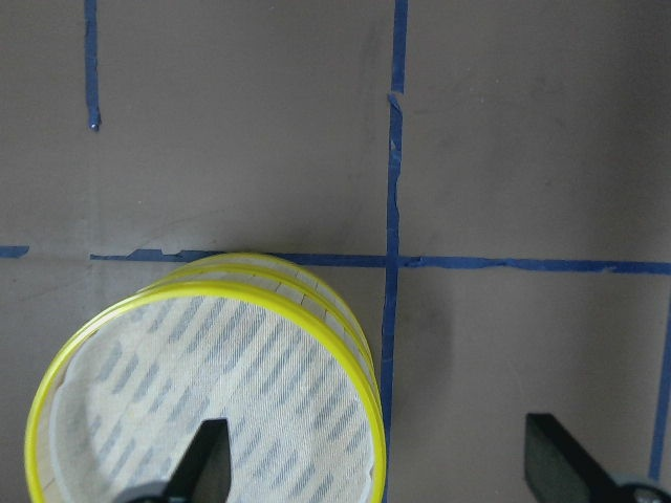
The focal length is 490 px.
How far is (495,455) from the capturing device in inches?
16.60

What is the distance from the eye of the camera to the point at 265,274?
1.074 feet

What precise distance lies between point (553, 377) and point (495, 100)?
0.235 meters

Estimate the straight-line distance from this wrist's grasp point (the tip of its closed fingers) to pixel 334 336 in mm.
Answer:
126

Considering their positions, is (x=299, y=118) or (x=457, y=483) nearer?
(x=299, y=118)

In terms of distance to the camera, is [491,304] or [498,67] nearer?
[498,67]

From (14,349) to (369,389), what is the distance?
1.040ft

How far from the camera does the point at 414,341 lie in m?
0.407

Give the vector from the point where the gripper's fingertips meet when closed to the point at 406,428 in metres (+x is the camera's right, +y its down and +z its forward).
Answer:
(0.048, 0.093, 0.258)

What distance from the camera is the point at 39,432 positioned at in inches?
12.14

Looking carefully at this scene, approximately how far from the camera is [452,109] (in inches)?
14.95

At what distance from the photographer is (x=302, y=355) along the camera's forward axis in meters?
0.319

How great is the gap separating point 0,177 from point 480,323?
40.8 cm

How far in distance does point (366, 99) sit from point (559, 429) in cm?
30.0

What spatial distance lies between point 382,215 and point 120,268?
219 mm

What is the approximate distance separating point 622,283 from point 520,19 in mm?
226

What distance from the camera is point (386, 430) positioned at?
0.419 metres

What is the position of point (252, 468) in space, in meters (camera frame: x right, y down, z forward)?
(-0.058, 0.148, 0.334)

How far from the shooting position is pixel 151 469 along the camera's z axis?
33.5 centimetres

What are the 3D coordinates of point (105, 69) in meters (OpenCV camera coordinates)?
(-0.180, -0.143, 0.377)

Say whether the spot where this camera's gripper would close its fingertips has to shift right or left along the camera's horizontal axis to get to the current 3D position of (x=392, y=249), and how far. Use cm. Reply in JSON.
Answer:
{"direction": "right", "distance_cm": 3.3}

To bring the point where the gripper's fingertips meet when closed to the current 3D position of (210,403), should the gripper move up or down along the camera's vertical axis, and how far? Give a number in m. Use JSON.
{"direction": "down", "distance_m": 0.044}

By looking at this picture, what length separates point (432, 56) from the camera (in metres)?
0.374

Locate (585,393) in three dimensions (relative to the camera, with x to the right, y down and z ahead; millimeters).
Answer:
(212, 119, 413)
